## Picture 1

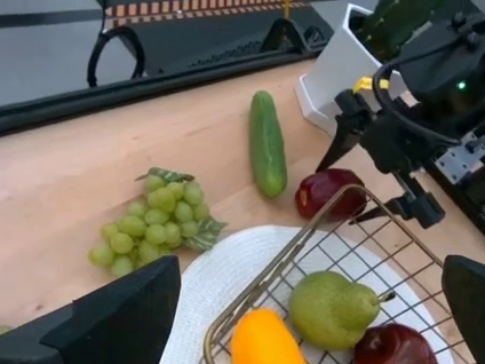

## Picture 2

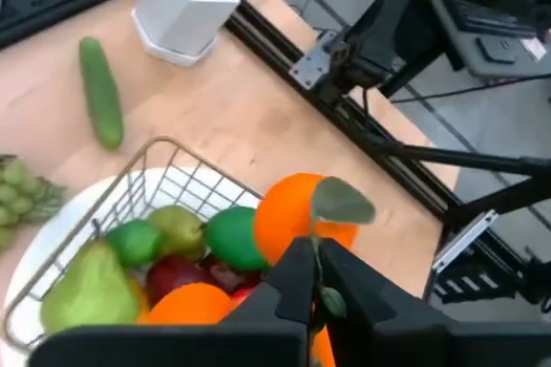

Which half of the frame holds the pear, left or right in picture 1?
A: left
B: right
B
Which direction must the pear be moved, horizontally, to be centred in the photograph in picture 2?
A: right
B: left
A
